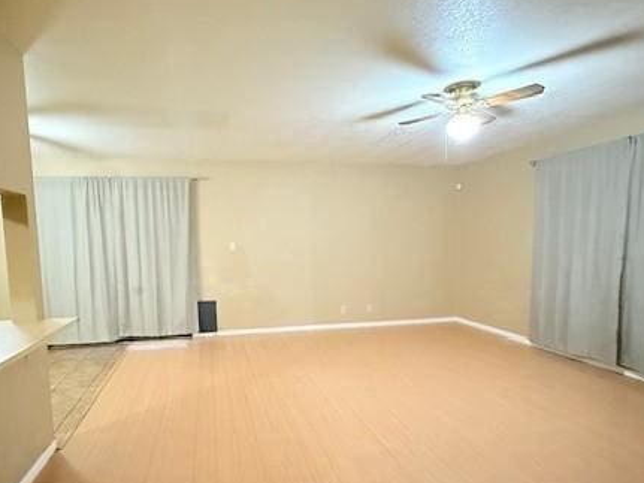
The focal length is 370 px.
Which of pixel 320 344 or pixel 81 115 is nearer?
pixel 81 115

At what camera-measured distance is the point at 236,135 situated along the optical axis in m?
3.80

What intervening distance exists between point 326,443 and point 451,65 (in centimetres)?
250

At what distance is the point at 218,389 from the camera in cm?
321

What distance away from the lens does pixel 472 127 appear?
2815 mm

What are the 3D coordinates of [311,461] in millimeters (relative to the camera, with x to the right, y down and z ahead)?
(-72, 1346, 2141)

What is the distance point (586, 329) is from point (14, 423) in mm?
4796

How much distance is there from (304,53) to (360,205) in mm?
3539

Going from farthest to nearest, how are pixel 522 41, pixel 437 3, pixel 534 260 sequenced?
pixel 534 260, pixel 522 41, pixel 437 3

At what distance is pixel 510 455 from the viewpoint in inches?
90.1

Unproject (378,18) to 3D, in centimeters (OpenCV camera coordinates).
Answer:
(25, -105, 194)

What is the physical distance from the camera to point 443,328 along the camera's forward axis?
219 inches

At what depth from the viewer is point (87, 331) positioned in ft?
14.3

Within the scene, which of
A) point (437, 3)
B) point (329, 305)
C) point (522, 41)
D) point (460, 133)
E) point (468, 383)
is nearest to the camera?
point (437, 3)

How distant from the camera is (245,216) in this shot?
5133 millimetres

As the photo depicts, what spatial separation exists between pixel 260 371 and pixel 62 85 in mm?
2929

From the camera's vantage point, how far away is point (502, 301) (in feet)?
16.9

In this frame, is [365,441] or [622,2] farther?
[365,441]

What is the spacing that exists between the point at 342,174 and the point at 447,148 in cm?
142

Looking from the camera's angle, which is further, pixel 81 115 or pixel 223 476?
pixel 81 115

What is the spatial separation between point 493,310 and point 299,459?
401 cm

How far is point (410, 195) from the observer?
19.3 ft

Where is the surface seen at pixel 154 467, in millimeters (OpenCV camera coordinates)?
(-1013, 1365, 2010)
